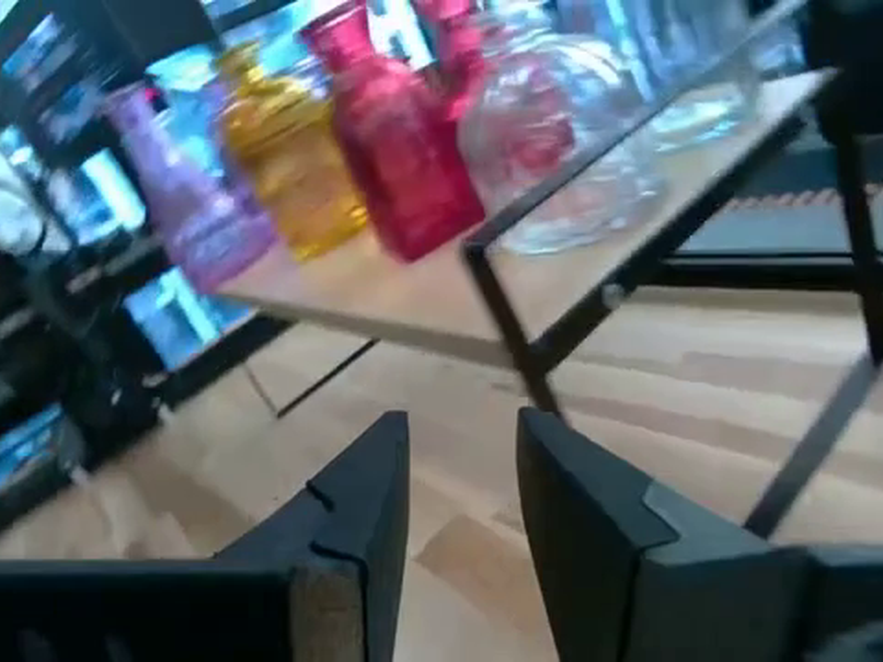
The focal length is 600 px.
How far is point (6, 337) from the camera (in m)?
0.524
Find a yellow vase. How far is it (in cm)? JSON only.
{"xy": [275, 120], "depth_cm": 35.8}
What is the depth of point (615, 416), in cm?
35.0
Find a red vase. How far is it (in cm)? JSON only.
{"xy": [392, 127], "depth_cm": 26.5}
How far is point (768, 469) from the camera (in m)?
0.271
